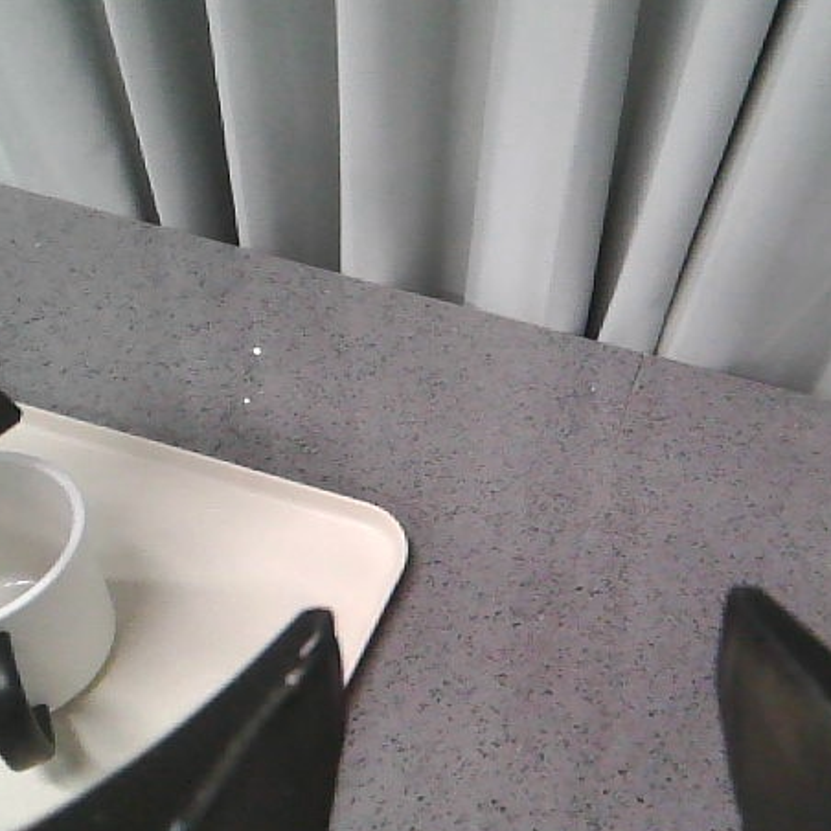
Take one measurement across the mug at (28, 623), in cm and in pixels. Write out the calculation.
True size ≈ 12.8 cm
Opposite edges: (28, 456), (28, 765)
Apparent size = 765 - 456 = 309 px
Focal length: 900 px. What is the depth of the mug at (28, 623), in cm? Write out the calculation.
Depth = focal length × true size / apparent size = 900 × 12.8 / 309 = 37.3 cm
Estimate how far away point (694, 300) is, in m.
0.597
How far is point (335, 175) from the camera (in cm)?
66.0
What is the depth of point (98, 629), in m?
0.403
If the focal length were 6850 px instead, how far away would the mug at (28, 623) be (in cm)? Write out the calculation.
Depth = focal length × true size / apparent size = 6850 × 12.8 / 309 = 283.8 cm
